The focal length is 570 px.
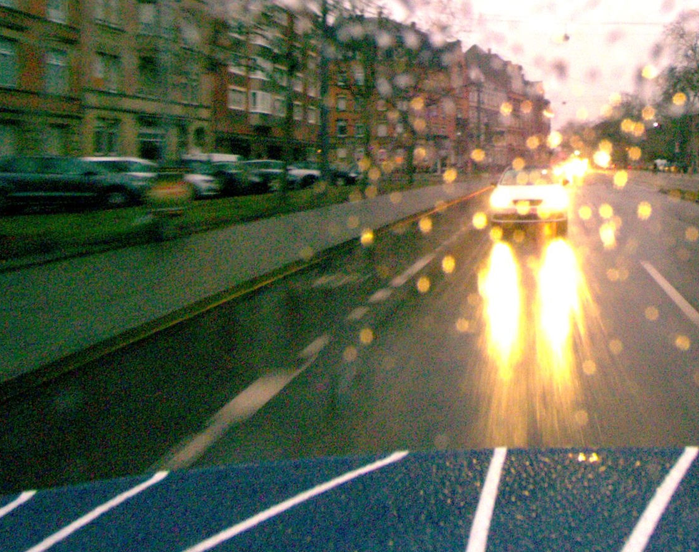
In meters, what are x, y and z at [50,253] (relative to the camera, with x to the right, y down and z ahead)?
(-3.87, -0.44, 9.25)

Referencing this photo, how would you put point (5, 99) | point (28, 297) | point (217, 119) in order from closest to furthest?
point (28, 297) → point (5, 99) → point (217, 119)

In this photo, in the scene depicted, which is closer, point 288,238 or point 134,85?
point 288,238

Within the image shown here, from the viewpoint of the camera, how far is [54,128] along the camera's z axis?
104 feet

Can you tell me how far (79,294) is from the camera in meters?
7.65

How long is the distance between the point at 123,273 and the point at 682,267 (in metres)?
7.86

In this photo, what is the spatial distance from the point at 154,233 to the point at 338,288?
424cm

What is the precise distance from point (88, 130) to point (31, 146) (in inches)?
134

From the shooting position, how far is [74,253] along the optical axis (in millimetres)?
9396

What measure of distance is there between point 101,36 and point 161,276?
29.6 meters

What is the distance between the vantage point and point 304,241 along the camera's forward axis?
37.6 ft

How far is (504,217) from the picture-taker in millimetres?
11950

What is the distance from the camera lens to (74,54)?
31.9 metres

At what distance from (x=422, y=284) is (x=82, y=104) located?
30.0 m

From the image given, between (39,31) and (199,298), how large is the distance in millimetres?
28265

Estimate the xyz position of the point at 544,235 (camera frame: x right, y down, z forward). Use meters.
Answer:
(4.35, -0.84, 12.01)

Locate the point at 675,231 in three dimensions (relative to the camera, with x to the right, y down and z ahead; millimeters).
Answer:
(6927, -795, 10821)

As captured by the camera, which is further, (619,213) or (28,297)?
(619,213)

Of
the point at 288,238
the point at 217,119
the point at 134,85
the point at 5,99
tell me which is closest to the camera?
the point at 288,238

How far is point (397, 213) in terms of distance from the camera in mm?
16463

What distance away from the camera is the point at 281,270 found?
8.98 m

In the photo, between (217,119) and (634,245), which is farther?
(217,119)

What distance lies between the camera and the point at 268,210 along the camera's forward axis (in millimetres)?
16224
